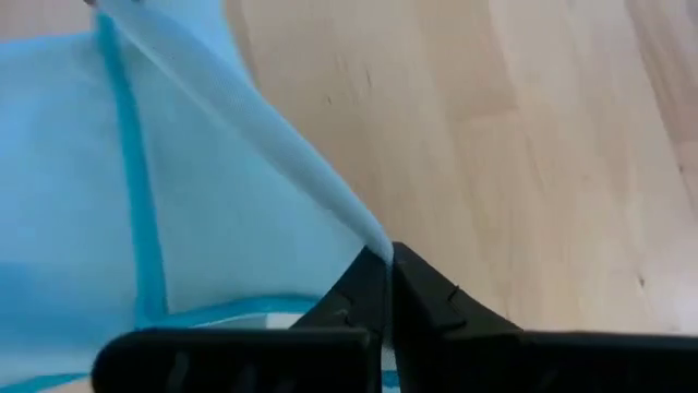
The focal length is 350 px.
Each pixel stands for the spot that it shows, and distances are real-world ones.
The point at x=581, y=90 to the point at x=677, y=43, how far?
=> roughly 81 mm
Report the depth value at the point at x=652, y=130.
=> roughly 212 mm
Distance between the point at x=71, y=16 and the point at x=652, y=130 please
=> roughly 322 mm
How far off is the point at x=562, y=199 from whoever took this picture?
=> roughly 196 mm
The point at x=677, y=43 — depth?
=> roughly 223 mm
